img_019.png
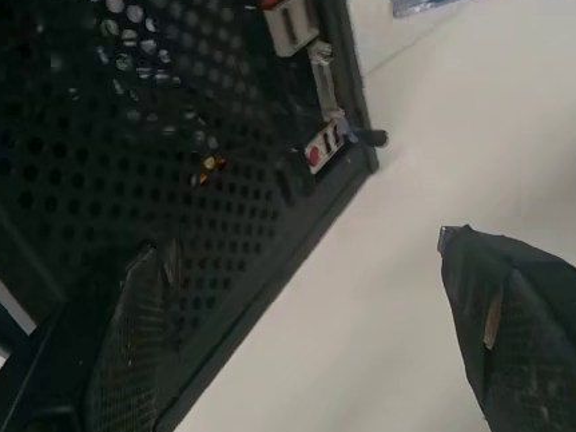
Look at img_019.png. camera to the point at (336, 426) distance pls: ~182 mm.
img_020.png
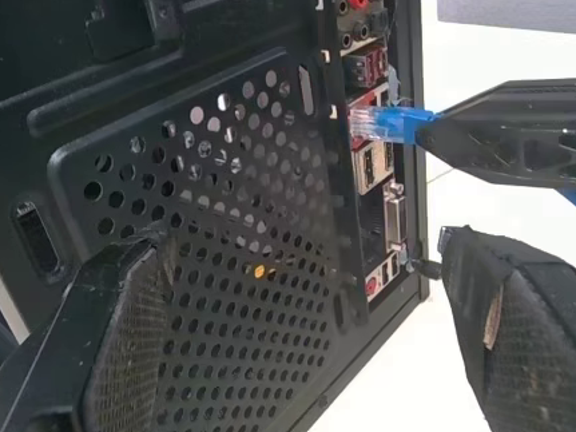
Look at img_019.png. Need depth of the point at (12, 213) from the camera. ~130 mm.
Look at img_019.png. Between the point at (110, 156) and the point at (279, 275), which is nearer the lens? The point at (110, 156).
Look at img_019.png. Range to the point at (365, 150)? ~278 mm.
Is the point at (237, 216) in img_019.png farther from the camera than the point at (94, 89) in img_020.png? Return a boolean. True
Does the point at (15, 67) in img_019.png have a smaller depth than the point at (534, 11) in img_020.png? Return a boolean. True
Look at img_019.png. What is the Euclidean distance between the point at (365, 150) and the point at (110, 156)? ~158 mm.
